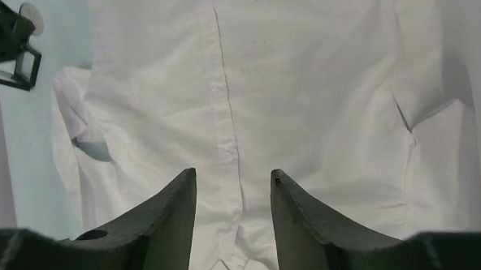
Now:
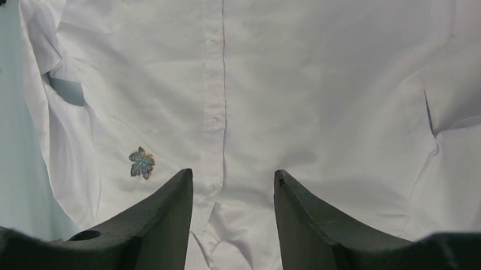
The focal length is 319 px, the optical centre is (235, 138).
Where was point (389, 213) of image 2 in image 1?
[390, 204]
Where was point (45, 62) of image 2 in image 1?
[73, 129]
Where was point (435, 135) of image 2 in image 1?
[411, 131]
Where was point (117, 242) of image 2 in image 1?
on the gripper
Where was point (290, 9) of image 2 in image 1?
[277, 53]
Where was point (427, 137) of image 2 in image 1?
[405, 133]
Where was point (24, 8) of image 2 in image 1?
[55, 86]
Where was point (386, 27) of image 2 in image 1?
[353, 54]
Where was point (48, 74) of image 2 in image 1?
[75, 139]
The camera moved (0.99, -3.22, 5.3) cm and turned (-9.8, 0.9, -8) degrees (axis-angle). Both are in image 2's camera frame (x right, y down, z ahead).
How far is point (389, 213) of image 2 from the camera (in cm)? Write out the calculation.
In image 1: (390, 204)
Lens distortion: small
Corrected for the turn = (390, 204) rotated by (9.8, -0.9, 8) degrees = (373, 168)
Parallax in y = 168 - 213 = -45 px
Pixels from centre = 168 - 138 = 30 px
Depth = (focal length · move down - pixels from centre · move ahead) / parallax = (319 · (-3.22) - 30 · 5.3) / (-45) = (-1027.18 - 159) / (-45) = -1186.18 / (-45) = 26.4 cm
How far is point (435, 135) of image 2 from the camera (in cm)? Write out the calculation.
In image 1: (411, 131)
Lens distortion: small
Corrected for the turn = (411, 131) rotated by (9.8, -0.9, 8) degrees = (410, 101)
Parallax in y = 101 - 135 = -34 px
Pixels from centre = 101 - 138 = -37 px
Depth = (focal length · move down - pixels from centre · move ahead) / parallax = (319 · (-3.22) - (-37) · 5.3) / (-34) = (-1027.18 - (-196.1)) / (-34) = -831.08 / (-34) = 24.4 cm
